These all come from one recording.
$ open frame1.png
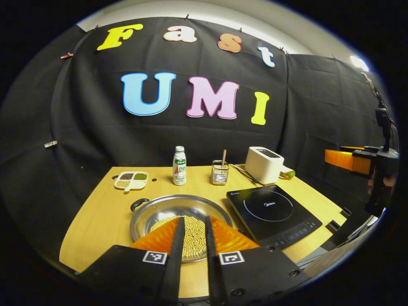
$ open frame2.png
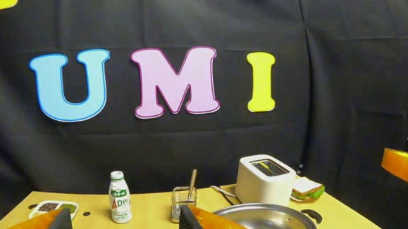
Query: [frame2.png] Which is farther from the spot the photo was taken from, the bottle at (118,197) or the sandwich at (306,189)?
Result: the sandwich
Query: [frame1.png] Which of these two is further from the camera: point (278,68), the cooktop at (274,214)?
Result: point (278,68)
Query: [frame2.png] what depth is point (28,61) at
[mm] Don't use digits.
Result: six hundred sixty-two millimetres
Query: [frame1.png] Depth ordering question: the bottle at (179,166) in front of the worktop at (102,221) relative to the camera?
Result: no
